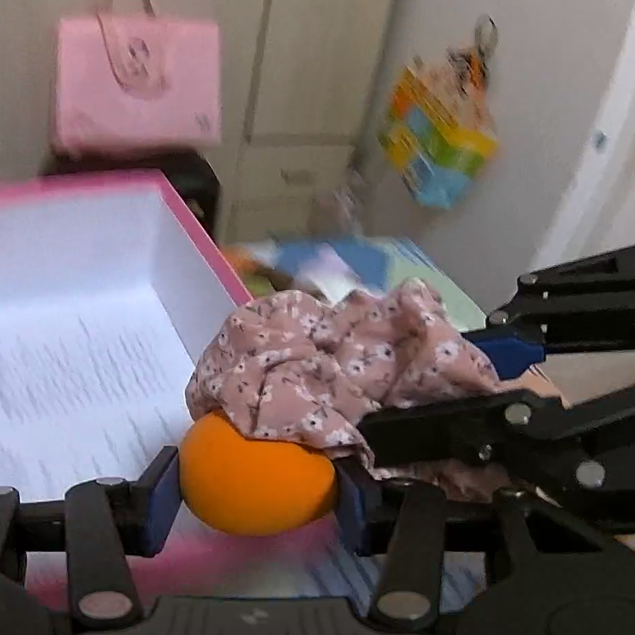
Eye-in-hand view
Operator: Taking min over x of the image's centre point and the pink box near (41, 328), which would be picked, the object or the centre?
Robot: The object
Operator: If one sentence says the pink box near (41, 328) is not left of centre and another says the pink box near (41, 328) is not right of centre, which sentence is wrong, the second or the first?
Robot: The first
